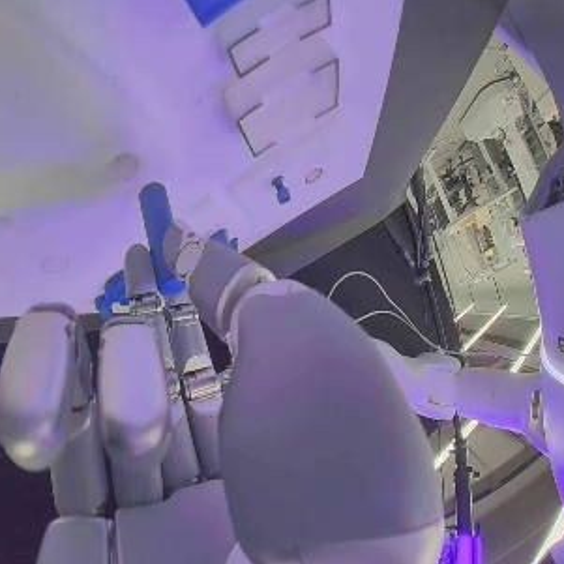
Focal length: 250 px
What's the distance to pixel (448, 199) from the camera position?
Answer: around 284.5cm
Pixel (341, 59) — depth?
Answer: around 15.2cm
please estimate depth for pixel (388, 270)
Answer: around 79.5cm
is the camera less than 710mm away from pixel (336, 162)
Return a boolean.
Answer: true
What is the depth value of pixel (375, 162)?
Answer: around 34.8cm
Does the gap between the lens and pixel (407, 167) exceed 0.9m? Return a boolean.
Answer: false
